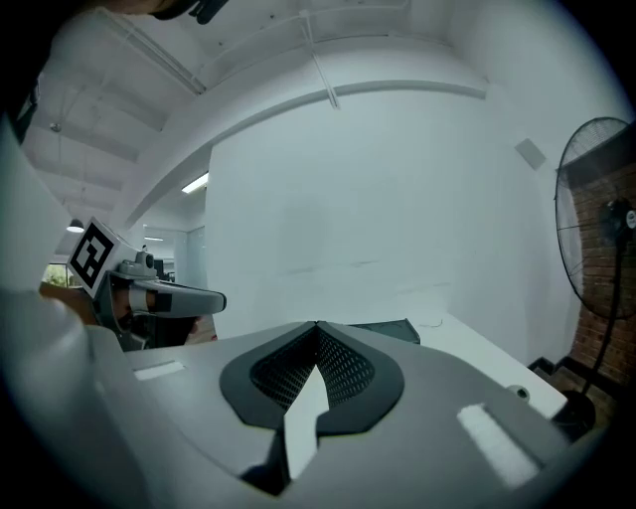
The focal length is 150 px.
Given the surface at column 330, row 303 and the surface at column 217, row 176, the farther one from the lens is the surface at column 217, row 176.
Between the surface at column 209, row 142 and the surface at column 409, row 190, the one that lies farther from the camera is the surface at column 209, row 142.
The segment joining the surface at column 390, row 236 and the surface at column 209, row 142 has a length of 1.52m.
The surface at column 367, row 220 lies at roughly 0.65m from the camera.
